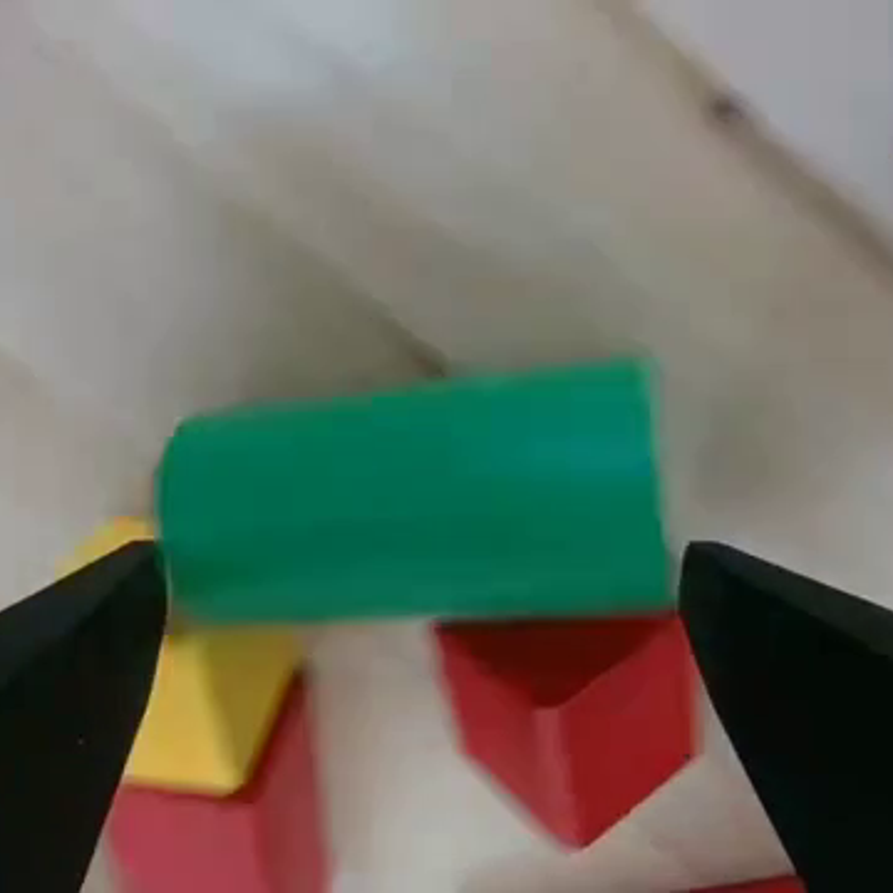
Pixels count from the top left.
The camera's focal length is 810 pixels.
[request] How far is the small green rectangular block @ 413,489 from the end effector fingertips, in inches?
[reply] About 0.8in.
